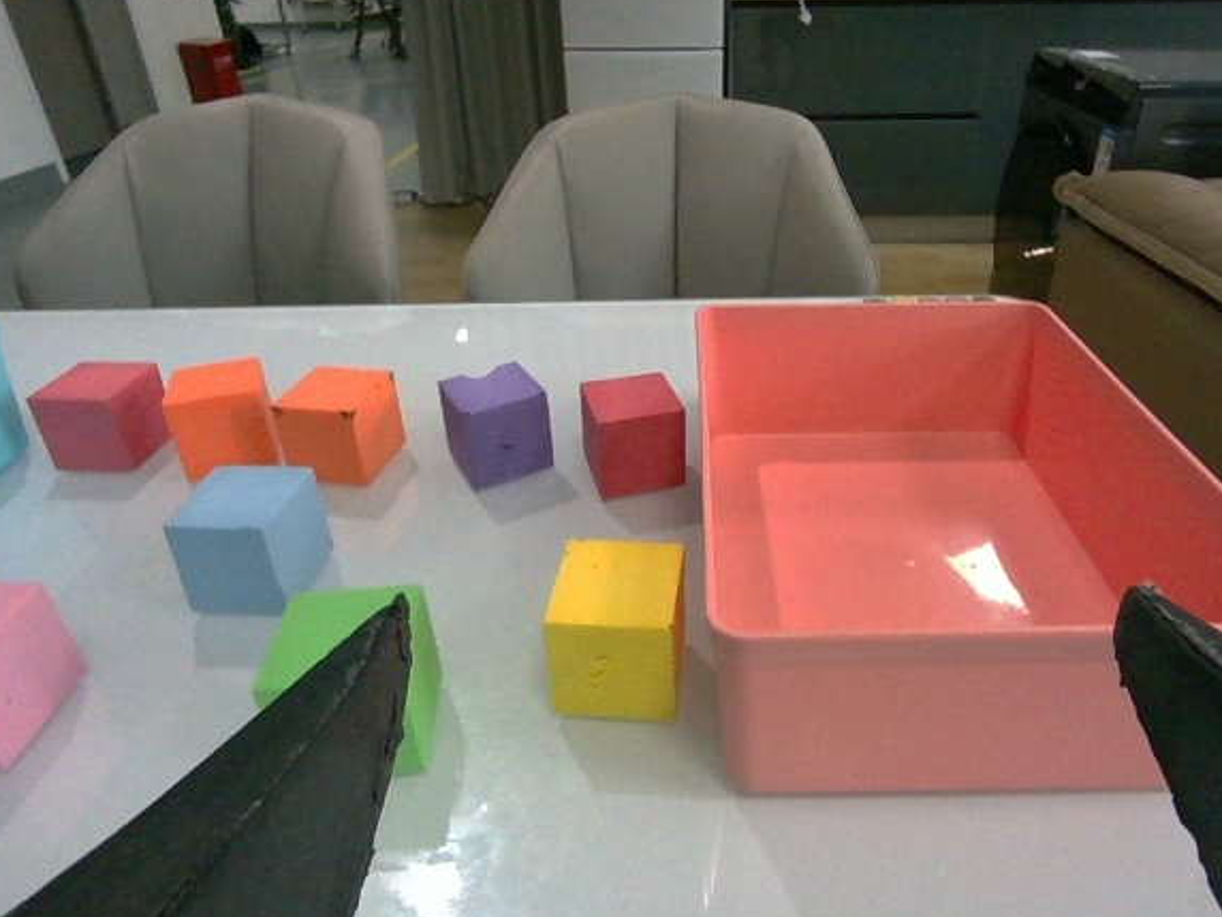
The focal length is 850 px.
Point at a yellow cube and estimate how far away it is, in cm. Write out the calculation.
Position in the image: (618, 608)
Opposite edges: (612, 716), (616, 541)
Size in pixels = sqrt((616 - 612)**2 + (716 - 541)**2) = 175 px
Physical size ~ 8.5 cm
Depth = focal length * physical size / size in pixels = 850 * 8.5 / 175 = 41.3 cm
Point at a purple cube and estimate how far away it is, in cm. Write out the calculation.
Position in the image: (494, 413)
Opposite edges: (486, 377), (512, 476)
Size in pixels = sqrt((512 - 486)**2 + (476 - 377)**2) = 102 px
Physical size ~ 7.1 cm
Depth = focal length * physical size / size in pixels = 850 * 7.1 / 102 = 59.2 cm
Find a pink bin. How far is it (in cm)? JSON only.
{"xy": [941, 490], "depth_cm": 57.8}
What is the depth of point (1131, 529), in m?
0.470
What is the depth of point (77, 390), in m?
0.598
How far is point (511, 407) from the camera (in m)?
0.571
